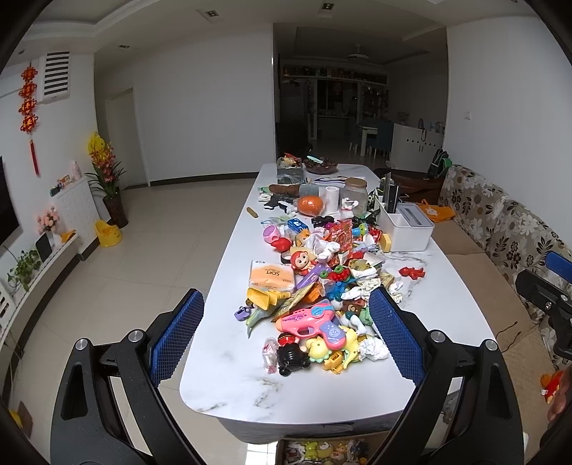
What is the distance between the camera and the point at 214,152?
3.29 metres

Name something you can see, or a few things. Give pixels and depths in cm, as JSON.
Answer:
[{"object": "white table", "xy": [229, 386], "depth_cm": 35.1}]

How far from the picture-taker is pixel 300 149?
3.52 metres

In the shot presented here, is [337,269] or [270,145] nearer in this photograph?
[337,269]

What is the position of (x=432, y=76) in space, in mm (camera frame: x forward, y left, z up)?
(2852, -2888, 3113)

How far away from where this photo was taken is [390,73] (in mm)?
4850

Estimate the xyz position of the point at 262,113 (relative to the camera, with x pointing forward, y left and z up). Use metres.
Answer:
(2.989, 0.386, 1.800)

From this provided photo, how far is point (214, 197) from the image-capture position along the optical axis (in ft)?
9.63

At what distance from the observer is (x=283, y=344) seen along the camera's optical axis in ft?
1.33

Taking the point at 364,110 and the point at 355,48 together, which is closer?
the point at 355,48

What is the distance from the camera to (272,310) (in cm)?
48.1

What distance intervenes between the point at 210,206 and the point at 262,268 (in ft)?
7.76

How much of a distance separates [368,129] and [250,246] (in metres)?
5.17

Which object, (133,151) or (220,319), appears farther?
(133,151)

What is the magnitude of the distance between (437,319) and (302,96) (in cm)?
563.2

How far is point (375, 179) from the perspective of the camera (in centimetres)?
135.2

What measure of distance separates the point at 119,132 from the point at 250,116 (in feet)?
8.42

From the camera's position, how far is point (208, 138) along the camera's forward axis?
3.15m
